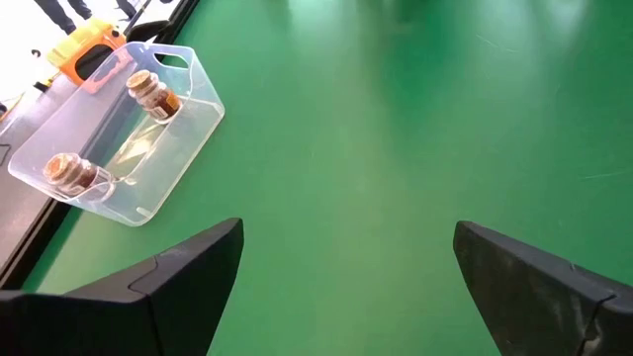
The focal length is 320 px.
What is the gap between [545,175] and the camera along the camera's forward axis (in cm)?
25.4

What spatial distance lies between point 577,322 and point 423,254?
19.4 cm

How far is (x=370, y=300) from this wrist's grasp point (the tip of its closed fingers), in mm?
155

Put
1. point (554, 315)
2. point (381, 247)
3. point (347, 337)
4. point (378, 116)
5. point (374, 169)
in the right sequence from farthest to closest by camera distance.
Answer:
point (378, 116) > point (374, 169) > point (381, 247) > point (347, 337) > point (554, 315)

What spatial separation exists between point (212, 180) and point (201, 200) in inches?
0.97

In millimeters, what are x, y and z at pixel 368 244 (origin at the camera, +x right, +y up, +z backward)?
(41, -52, -266)

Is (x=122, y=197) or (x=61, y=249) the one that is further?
(x=61, y=249)

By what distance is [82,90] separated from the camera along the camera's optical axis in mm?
382

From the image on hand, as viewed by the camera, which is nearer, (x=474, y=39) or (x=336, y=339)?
(x=336, y=339)

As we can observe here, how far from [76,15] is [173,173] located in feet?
9.831

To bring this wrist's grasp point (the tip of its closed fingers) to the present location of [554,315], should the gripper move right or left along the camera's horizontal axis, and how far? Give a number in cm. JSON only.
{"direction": "right", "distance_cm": 3.9}

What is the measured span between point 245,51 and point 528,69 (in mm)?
346

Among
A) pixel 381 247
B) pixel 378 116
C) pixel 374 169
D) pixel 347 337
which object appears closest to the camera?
pixel 347 337

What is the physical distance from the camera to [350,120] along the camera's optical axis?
0.336 metres

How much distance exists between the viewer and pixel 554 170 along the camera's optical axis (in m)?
0.254

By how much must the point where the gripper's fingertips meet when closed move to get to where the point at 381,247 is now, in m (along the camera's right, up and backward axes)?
(0.040, -0.035, -0.152)

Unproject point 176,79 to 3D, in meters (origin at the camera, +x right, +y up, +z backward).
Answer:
(-0.178, 0.127, -0.397)

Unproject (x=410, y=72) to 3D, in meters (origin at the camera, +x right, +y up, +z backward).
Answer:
(0.099, 0.119, -0.347)

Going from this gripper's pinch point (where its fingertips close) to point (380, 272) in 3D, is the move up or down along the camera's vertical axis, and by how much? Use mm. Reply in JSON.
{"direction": "down", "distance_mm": 52}

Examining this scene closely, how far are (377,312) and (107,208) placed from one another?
265mm

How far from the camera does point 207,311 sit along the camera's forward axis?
0.083 meters

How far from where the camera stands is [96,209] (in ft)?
1.000

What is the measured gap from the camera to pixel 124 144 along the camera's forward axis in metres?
0.413

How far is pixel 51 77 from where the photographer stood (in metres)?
2.354

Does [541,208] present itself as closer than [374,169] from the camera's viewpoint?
Yes

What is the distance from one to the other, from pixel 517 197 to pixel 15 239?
20.74 inches

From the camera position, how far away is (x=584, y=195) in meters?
0.240
